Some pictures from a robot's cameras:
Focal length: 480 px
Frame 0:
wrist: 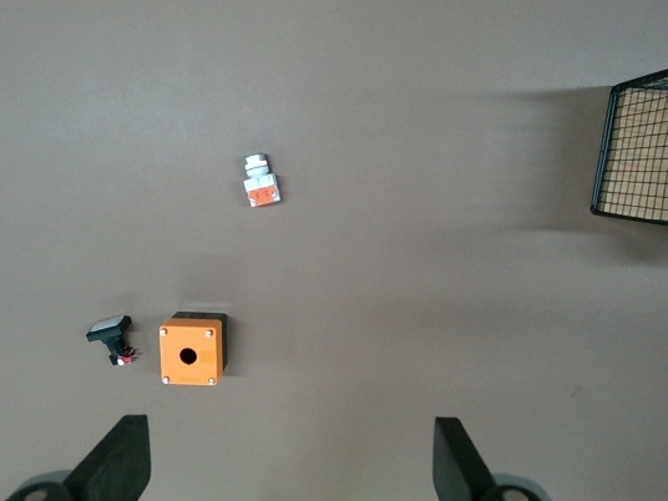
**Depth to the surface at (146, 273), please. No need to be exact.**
Close to 25 inches.

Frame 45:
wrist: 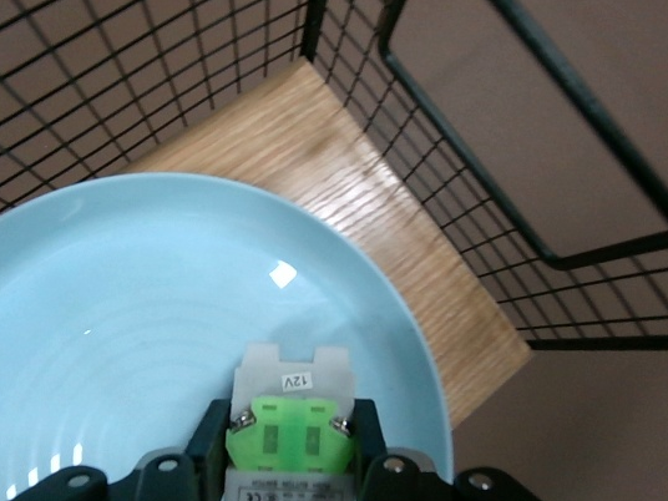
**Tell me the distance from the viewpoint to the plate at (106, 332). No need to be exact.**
I'd say 6 inches.

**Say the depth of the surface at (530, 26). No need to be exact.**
5 inches.

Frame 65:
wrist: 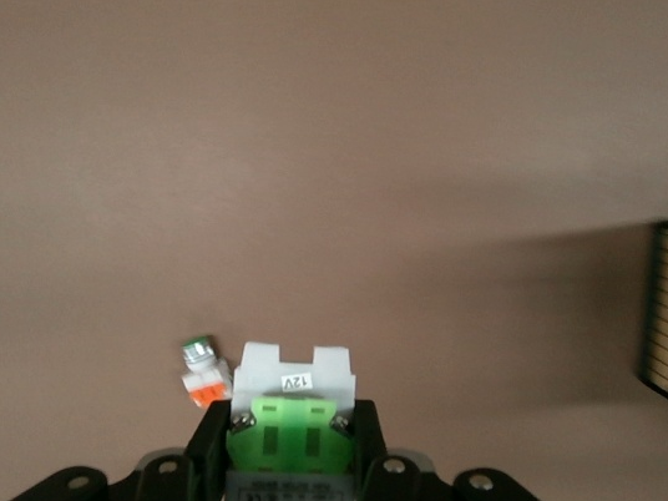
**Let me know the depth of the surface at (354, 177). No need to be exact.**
I'd say 18 inches.

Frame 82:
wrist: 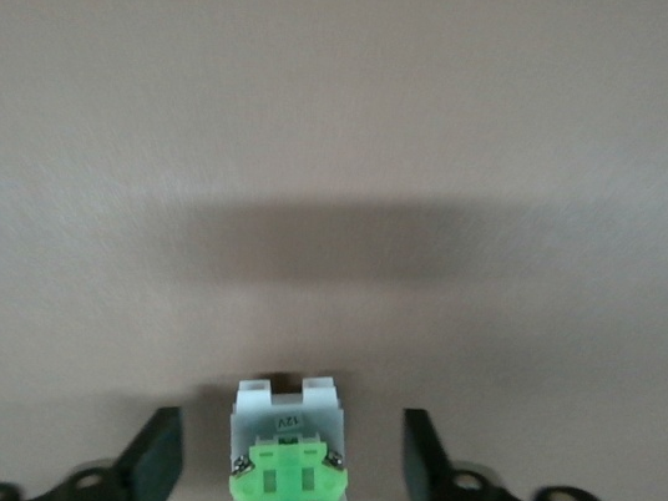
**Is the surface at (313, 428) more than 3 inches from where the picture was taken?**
yes

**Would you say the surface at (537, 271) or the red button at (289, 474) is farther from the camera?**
It would be the surface at (537, 271).

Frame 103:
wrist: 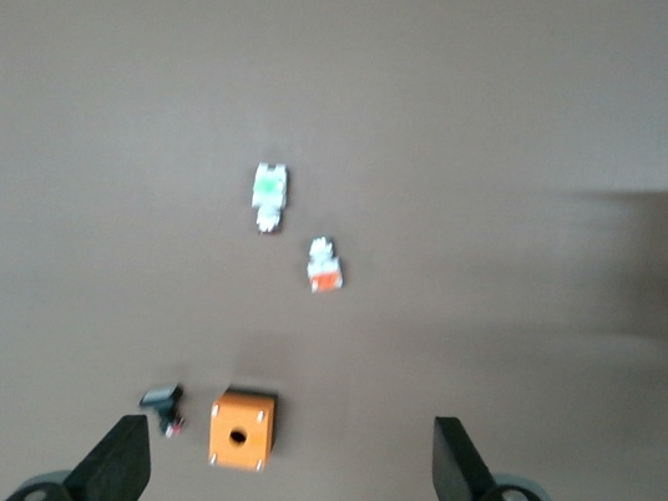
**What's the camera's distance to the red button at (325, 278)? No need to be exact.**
It's about 23 inches away.

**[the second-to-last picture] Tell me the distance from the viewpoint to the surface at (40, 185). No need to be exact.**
About 6 inches from the camera.

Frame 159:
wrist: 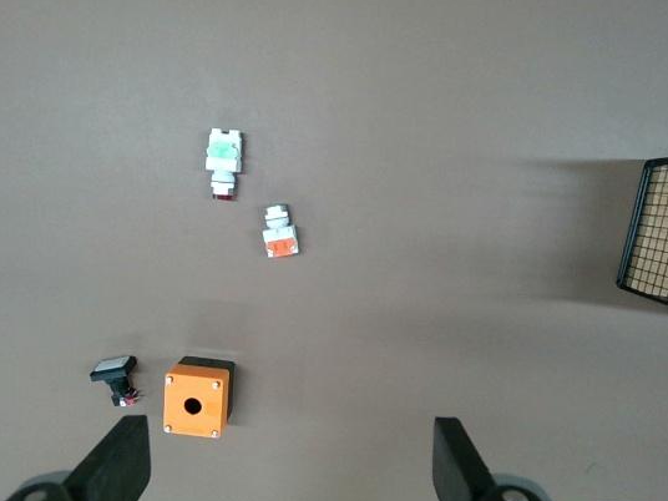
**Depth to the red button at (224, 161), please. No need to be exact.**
The camera is 23 inches from the red button at (224, 161).

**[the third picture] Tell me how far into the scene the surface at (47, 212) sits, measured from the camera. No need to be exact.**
Depth: 18 inches.

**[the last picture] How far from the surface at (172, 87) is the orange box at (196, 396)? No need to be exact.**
Looks like 15 inches.

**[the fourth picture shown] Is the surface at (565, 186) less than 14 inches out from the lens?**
yes

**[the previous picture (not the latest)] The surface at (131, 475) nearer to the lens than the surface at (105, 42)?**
yes

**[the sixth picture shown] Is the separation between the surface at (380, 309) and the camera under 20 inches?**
no

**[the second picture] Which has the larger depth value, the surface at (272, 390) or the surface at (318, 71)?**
Probably the surface at (318, 71).

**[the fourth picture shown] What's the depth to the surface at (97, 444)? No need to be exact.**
Close to 7 inches.

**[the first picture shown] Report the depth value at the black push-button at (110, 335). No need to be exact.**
The camera is 25 inches from the black push-button at (110, 335).

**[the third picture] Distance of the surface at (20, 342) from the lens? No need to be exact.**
Depth: 19 inches.

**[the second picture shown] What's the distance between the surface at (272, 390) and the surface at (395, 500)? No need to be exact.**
Around 2 inches, point to point.

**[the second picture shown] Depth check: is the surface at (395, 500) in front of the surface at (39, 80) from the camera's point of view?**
yes

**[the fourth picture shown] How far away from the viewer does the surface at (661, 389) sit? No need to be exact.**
The camera is 8 inches from the surface at (661, 389).

